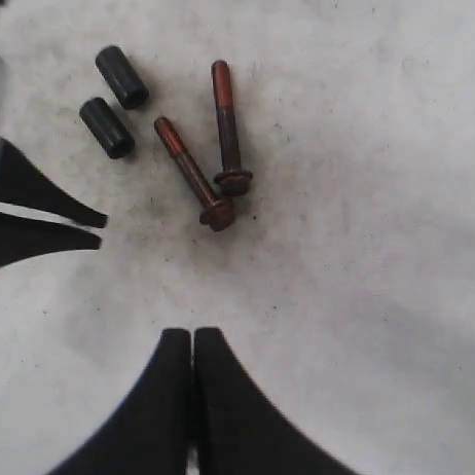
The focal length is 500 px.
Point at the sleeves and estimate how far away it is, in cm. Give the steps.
Position in the image: (107, 126)
Endpoints: (87, 102), (127, 154)
Span in the image = sqrt((127 - 87)^2 + (154 - 102)^2) = 66 px
True span ≈ 3.8 cm
Distance = focal length * true span / span in the image = 500 * 3.8 / 66 = 28.8 cm
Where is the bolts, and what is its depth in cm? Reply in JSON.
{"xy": [191, 175], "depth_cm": 27.3}
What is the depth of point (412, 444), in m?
0.229
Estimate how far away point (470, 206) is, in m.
0.230
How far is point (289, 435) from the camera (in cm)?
7.4
